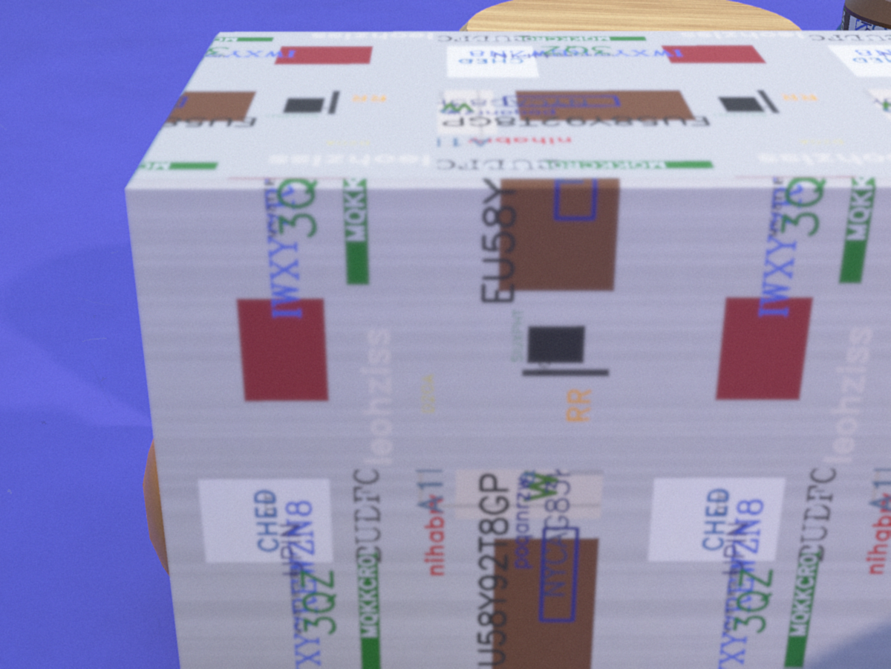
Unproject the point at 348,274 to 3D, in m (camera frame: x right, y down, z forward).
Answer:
(-0.010, -0.006, 0.143)

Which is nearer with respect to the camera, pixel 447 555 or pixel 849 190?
pixel 849 190

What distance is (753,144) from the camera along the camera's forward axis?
0.148 m

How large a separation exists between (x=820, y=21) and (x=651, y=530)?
2.475 feet

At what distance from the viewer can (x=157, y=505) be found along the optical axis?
29.5cm

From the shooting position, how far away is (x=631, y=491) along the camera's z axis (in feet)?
0.510

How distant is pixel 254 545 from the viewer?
0.159 m

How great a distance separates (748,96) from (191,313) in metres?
0.073

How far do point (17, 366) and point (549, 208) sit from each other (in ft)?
1.098

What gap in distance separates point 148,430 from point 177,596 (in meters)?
0.246

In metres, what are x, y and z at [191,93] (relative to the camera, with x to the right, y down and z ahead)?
(-0.031, -0.030, 0.166)

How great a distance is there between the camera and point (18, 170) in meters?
0.605

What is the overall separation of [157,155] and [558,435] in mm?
54

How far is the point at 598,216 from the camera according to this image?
0.140 meters

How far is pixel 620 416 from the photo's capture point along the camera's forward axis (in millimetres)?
151

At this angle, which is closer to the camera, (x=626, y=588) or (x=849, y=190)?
(x=849, y=190)

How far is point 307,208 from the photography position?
140 millimetres

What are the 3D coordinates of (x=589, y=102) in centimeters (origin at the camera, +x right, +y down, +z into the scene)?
(1.7, -2.8, 16.3)

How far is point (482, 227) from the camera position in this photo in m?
0.141

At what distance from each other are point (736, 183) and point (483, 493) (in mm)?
46
